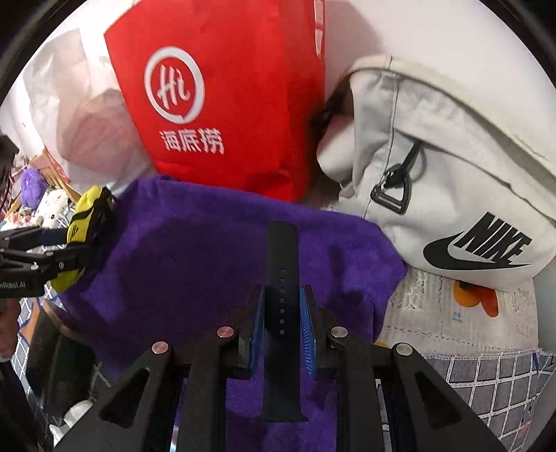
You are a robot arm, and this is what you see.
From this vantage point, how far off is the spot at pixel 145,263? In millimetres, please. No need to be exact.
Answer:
about 207 mm
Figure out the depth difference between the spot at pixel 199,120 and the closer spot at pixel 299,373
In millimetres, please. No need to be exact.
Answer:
about 69 mm
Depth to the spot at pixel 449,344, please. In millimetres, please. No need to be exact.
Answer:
about 138 mm
